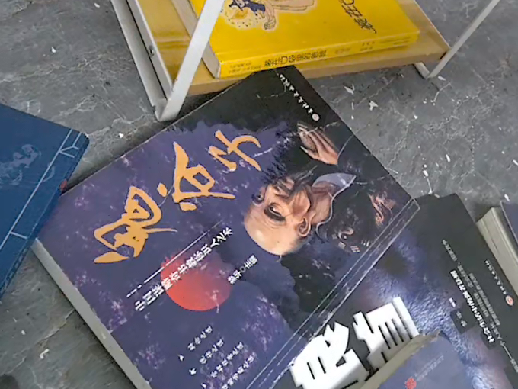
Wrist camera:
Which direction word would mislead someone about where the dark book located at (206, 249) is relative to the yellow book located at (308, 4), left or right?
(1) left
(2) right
(2) right
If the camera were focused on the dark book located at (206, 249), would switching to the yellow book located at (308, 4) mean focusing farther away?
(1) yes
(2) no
(1) yes
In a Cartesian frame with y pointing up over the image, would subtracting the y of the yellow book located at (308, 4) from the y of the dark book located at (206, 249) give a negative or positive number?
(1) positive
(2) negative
(2) negative
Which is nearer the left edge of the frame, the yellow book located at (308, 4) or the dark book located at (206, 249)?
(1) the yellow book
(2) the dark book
(2) the dark book
